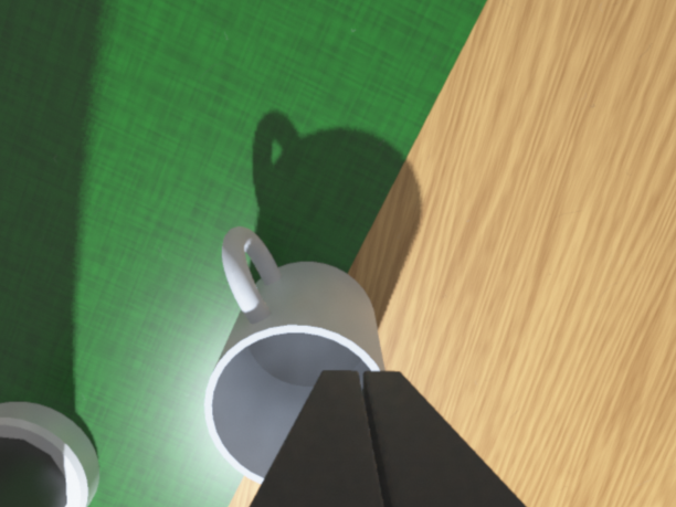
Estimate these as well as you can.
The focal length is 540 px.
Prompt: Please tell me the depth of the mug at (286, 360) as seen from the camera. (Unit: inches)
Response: ~12.3 inches

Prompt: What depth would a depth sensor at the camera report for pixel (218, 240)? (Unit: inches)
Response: ~11.7 inches

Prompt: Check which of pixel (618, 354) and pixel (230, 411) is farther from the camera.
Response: pixel (618, 354)

